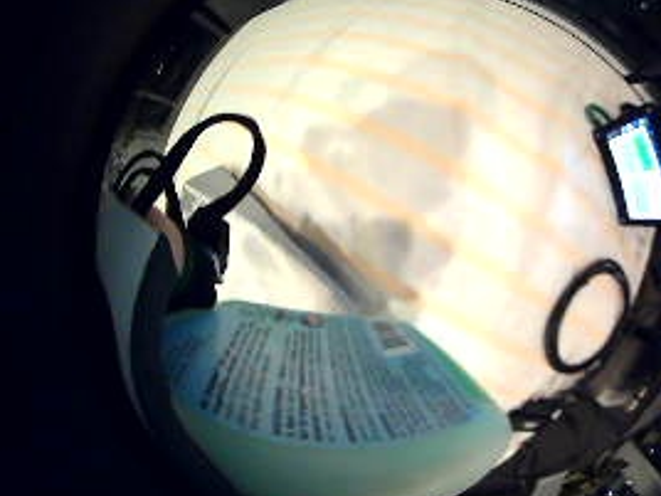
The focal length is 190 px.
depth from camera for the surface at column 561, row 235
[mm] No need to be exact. about 86 mm
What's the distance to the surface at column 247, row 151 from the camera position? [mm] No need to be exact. about 247 mm
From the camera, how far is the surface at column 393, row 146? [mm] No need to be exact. about 159 mm
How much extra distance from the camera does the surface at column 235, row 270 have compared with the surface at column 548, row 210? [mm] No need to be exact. about 162 mm
